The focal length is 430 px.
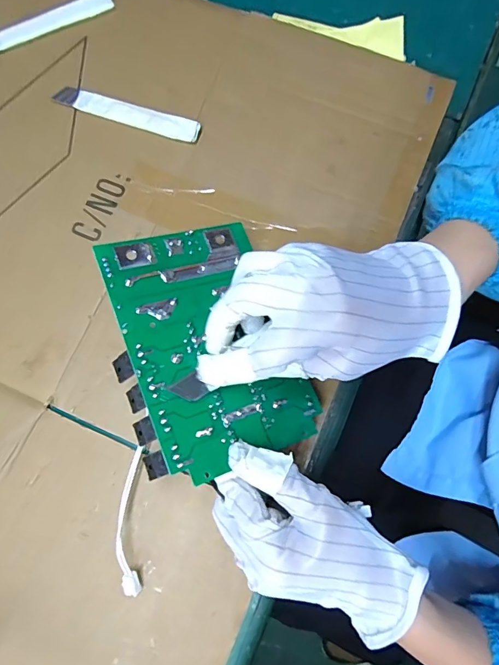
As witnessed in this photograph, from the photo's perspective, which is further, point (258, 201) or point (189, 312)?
point (258, 201)

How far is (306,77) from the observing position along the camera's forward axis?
15.34 inches

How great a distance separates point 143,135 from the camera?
1.246 ft

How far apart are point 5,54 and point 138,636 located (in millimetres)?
507

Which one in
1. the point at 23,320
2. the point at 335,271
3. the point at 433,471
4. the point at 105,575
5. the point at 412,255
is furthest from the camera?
the point at 433,471

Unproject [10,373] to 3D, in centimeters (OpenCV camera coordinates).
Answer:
(-19.0, 3.2, 33.8)

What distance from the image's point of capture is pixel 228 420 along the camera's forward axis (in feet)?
0.887

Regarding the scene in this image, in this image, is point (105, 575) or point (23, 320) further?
point (23, 320)

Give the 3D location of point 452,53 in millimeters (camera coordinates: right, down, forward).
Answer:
(189, -260, 406)

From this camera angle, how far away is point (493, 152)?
0.304 meters

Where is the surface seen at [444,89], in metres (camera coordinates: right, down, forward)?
(0.174, -0.217, 0.388)

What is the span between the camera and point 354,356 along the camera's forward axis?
0.248 m

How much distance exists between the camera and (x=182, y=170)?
373 millimetres

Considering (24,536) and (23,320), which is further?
(23,320)

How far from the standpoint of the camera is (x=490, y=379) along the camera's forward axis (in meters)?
0.389

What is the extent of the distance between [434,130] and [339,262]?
0.217 meters

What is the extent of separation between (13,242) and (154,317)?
175 mm

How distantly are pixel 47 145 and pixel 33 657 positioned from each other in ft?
1.317

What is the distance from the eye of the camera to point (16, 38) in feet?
1.337

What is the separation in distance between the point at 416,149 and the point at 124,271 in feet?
0.885

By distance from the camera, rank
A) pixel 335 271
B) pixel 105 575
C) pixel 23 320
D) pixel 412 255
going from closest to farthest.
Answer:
pixel 335 271 → pixel 412 255 → pixel 105 575 → pixel 23 320

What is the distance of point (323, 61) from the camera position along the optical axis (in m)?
0.392

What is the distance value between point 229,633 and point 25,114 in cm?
46.0
